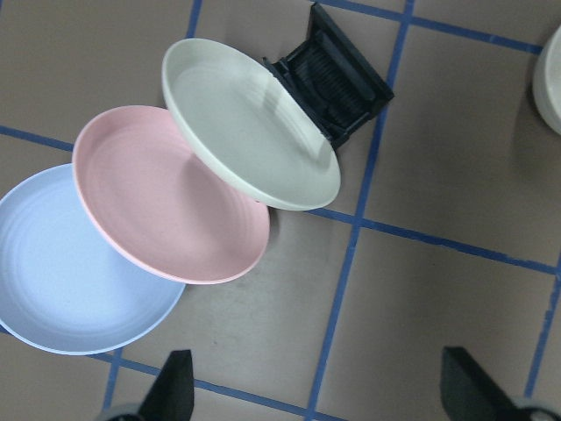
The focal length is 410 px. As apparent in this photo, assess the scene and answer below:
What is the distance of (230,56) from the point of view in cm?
42.7

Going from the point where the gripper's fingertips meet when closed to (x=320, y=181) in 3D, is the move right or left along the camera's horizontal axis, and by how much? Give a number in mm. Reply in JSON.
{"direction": "right", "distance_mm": 26}

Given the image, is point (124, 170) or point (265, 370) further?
point (265, 370)

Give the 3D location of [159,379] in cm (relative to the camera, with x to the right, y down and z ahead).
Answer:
(-3.8, 5.2, 12.6)

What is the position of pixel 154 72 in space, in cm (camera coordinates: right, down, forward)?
(-15.3, -16.7, 48.6)

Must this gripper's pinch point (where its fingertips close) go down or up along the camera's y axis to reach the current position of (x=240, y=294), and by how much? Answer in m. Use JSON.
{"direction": "down", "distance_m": 0.042}

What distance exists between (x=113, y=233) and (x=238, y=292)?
0.656 ft

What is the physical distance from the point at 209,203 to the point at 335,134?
15.9 centimetres

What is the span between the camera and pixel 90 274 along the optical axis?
45.0 cm

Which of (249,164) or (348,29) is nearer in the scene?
(249,164)

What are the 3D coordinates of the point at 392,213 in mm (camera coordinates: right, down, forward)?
(129, 2, 479)

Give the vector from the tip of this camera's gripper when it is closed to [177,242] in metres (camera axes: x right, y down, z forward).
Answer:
(-0.112, -0.029, 0.226)

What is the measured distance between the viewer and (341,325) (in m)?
0.487

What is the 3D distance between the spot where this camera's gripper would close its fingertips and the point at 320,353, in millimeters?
349

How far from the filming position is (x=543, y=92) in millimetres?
425

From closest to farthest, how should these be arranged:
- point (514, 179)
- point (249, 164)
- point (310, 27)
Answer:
point (249, 164) < point (310, 27) < point (514, 179)

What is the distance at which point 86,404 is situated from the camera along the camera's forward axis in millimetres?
503

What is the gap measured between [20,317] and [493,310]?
51.3 cm

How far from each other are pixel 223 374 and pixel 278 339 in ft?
0.262

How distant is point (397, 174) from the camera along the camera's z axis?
0.477m

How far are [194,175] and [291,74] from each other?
15.8 centimetres

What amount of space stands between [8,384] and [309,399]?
378 mm

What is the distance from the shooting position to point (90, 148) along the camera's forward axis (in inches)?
14.41

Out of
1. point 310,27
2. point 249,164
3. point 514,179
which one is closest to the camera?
point 249,164

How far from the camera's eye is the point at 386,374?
487 millimetres

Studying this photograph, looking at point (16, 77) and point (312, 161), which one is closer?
point (312, 161)

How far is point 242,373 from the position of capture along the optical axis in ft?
1.621
